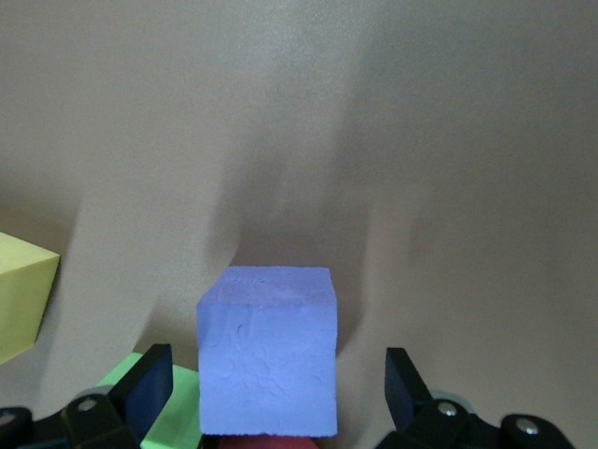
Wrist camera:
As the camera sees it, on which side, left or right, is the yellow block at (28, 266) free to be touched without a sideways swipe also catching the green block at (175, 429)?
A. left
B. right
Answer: A
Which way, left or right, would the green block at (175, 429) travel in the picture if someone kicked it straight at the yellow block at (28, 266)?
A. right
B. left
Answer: B
